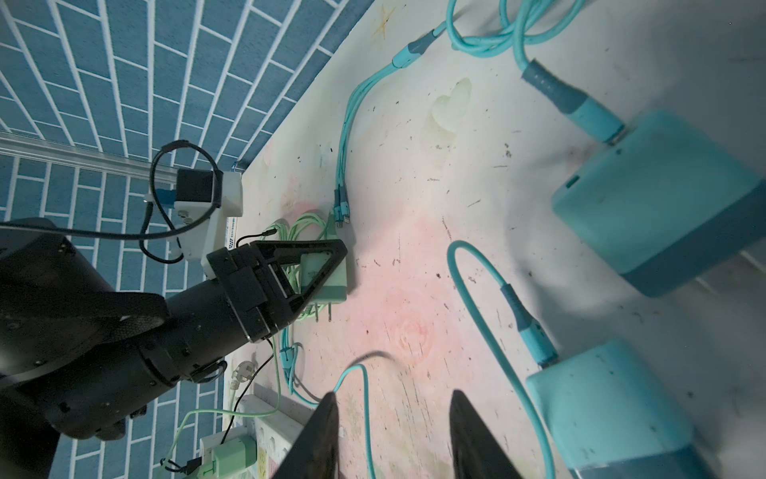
1. How much space is there between your fingertips and the green plug located at (x=337, y=285), in cm? Say it as you would aloud.
seventeen centimetres
